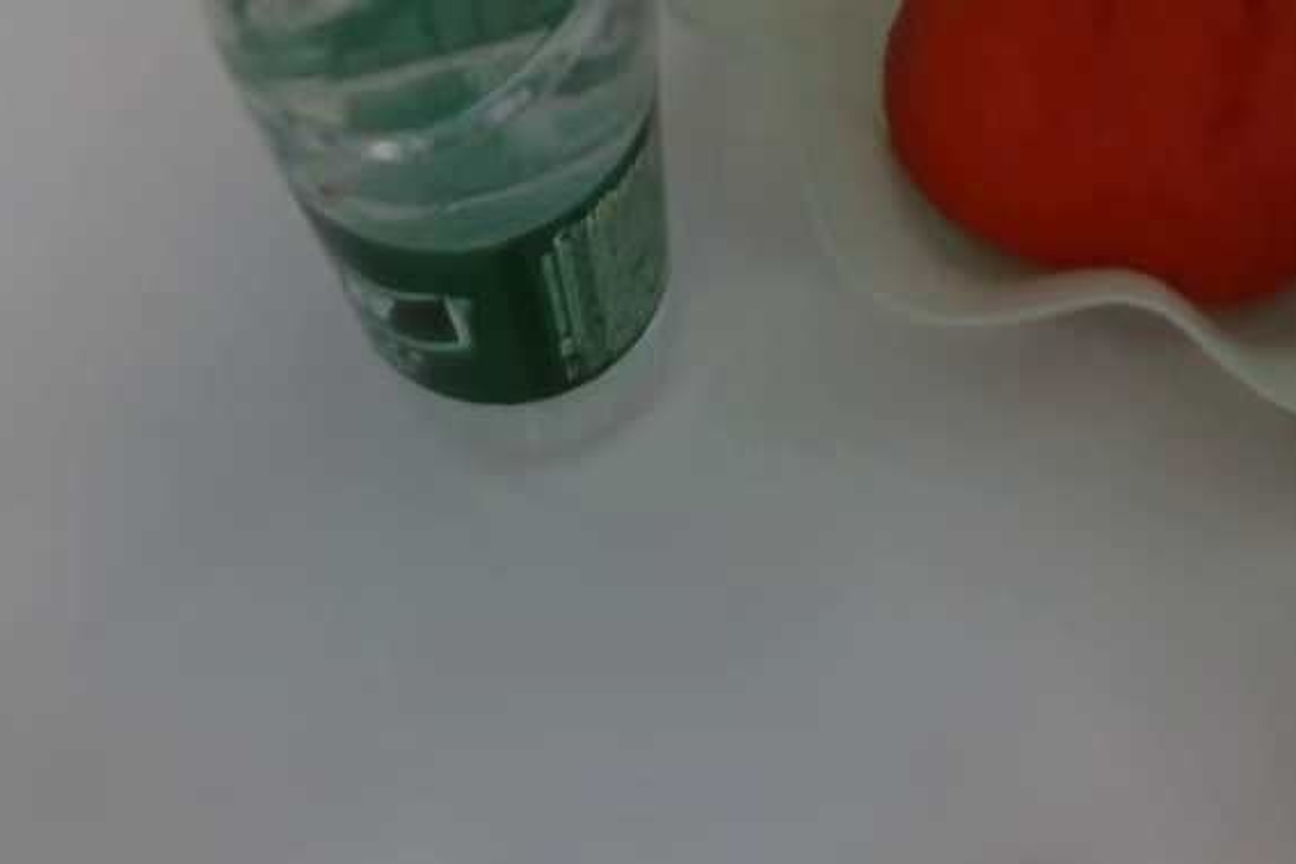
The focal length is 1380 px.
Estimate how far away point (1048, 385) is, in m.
0.266
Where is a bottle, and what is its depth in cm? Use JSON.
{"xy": [501, 229], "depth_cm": 19.8}
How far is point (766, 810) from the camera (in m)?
0.244
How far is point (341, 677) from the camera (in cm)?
25.9
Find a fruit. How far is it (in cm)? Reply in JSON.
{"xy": [1107, 138], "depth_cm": 22.4}
